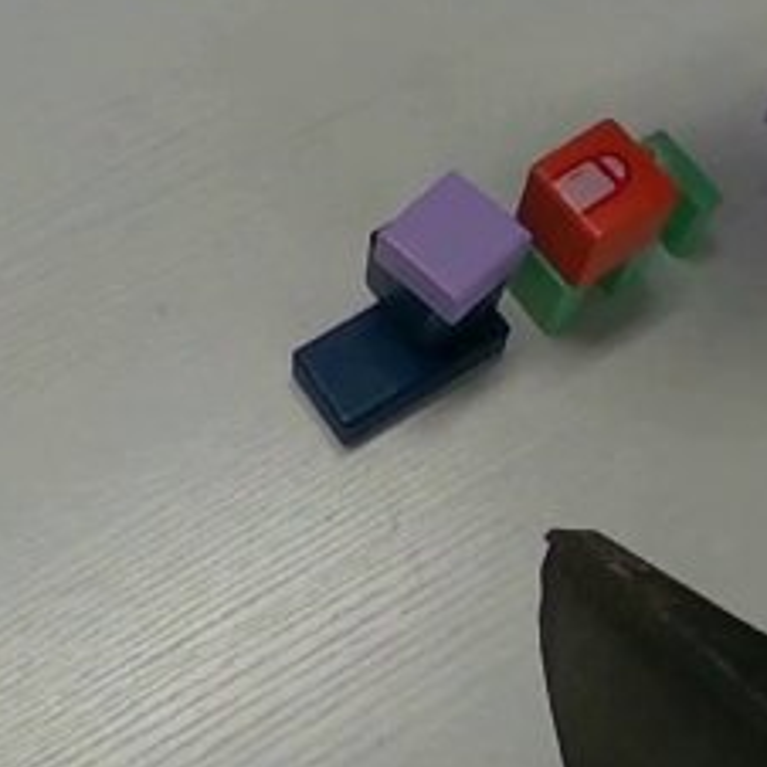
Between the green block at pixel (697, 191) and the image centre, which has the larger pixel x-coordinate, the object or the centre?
The object
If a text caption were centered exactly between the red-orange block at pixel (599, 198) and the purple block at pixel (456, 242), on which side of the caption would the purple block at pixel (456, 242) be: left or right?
Left
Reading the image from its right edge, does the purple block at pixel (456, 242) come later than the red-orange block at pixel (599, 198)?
Yes
